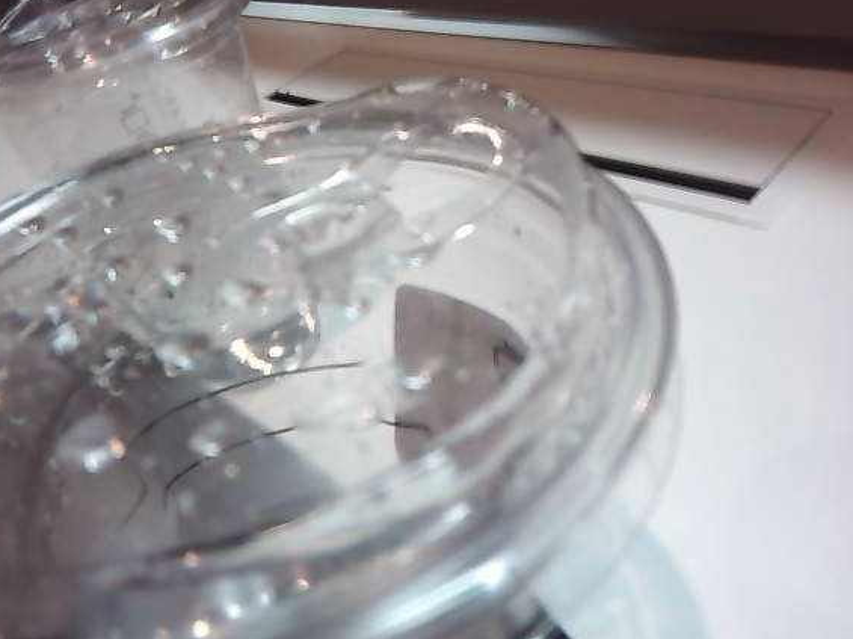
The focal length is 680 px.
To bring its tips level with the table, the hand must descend 0.101 m.
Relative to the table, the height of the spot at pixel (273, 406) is 0.015 m.
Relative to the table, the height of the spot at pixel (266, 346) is 0.023 m.
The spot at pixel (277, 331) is 0.025 m above the table.
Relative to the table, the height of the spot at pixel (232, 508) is 0.015 m.
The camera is 0.187 m above the table.
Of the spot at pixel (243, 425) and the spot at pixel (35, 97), the spot at pixel (35, 97) is higher.
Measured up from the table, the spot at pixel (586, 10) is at 0.024 m.
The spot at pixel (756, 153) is 0.000 m above the table.
